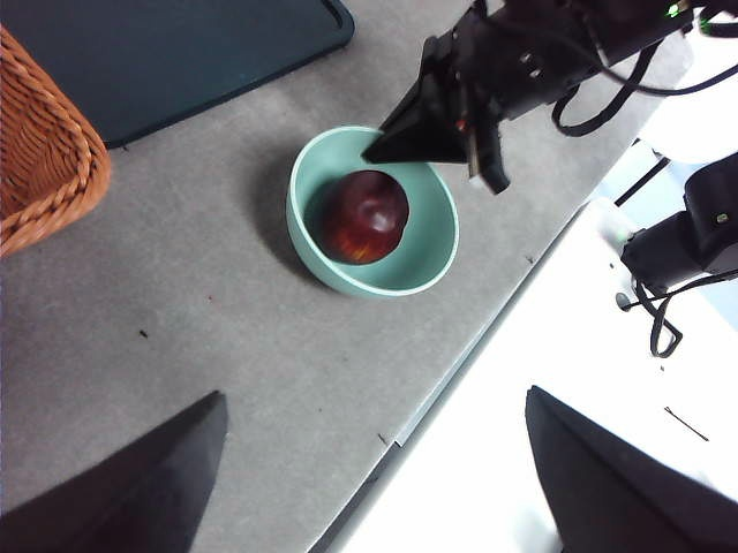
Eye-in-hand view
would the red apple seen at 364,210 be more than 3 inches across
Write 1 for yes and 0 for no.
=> 0
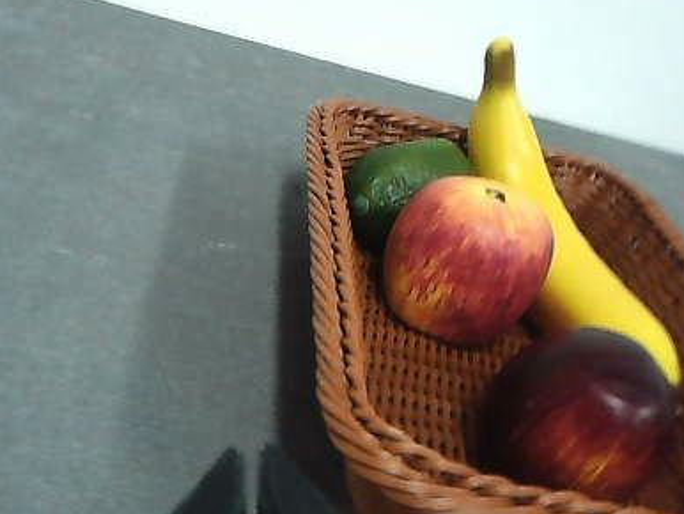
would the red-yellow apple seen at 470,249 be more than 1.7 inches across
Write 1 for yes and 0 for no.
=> 1
